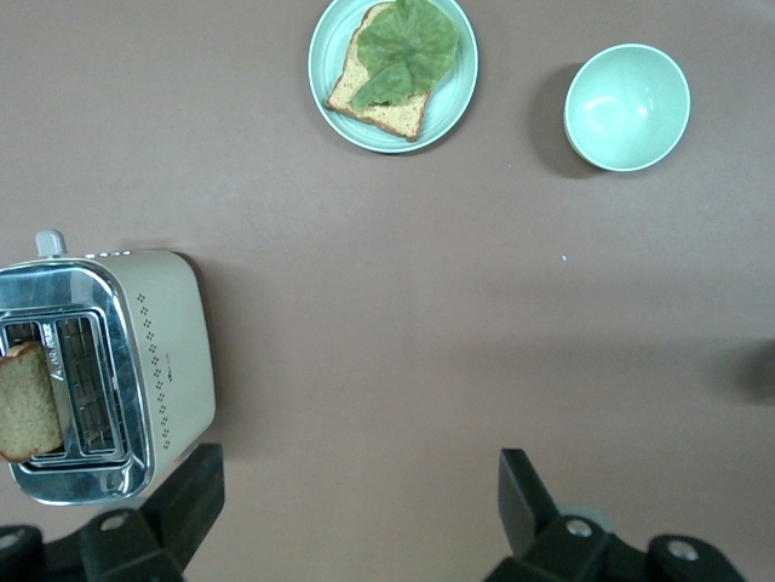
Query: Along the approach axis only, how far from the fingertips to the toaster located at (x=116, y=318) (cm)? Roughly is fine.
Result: About 29 centimetres
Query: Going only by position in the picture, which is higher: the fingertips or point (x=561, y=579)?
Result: The fingertips
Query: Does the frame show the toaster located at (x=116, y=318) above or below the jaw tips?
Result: Above
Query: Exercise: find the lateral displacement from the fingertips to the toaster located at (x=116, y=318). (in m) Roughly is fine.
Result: Left 0.26 metres
